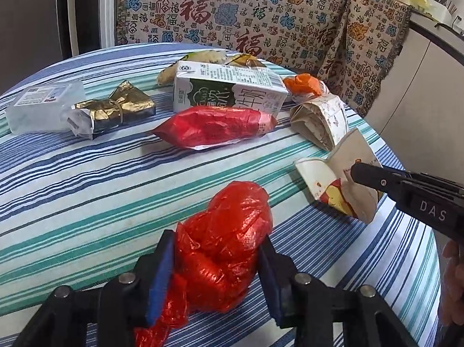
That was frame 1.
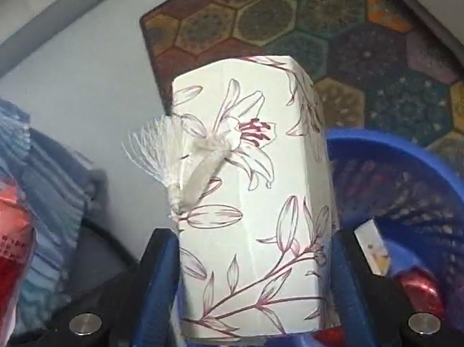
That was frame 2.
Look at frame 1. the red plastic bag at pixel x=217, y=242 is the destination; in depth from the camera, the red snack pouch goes closer
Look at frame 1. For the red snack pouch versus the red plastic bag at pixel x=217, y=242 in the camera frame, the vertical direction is up.
